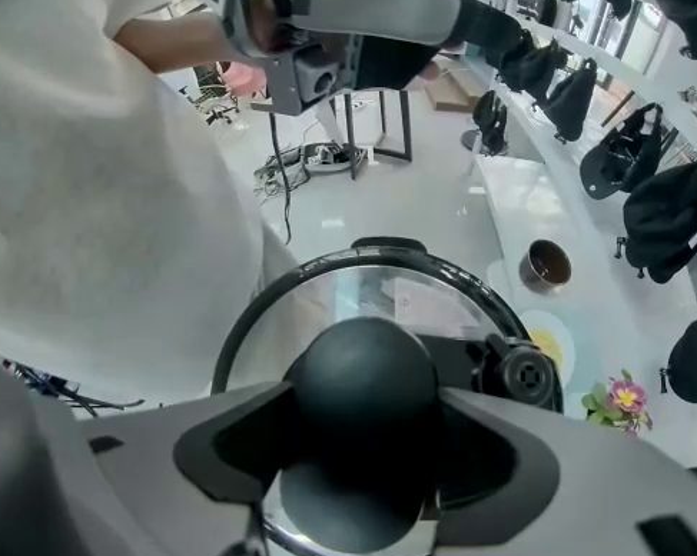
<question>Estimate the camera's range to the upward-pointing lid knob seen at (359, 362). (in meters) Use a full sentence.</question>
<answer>In this image, the depth of the upward-pointing lid knob seen at (359, 362) is roughly 0.094 m.</answer>
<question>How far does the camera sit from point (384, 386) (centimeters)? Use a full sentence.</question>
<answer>Point (384, 386) lies at roughly 8.8 cm from the camera.</answer>
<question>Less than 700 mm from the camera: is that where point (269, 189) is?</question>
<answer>no</answer>
